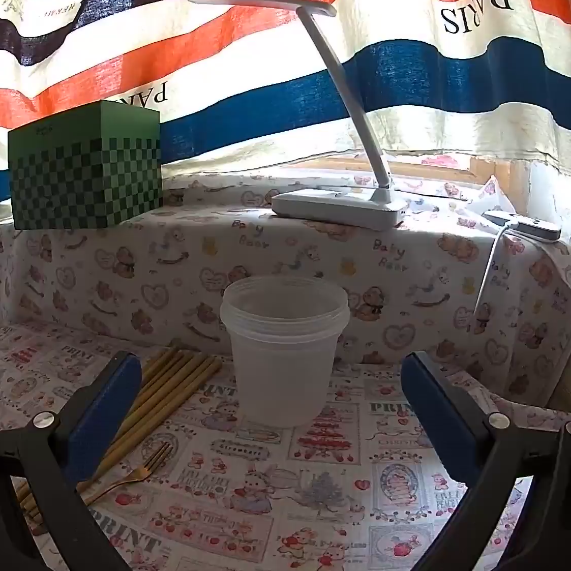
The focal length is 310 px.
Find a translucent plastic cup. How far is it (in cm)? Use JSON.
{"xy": [283, 350], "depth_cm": 19.8}
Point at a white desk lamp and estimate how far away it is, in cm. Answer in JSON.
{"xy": [337, 204], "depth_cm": 28.2}
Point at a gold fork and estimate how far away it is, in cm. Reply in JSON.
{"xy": [139, 474], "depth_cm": 16.9}
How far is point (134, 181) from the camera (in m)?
0.329
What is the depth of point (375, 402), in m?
0.254
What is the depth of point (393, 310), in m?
0.294
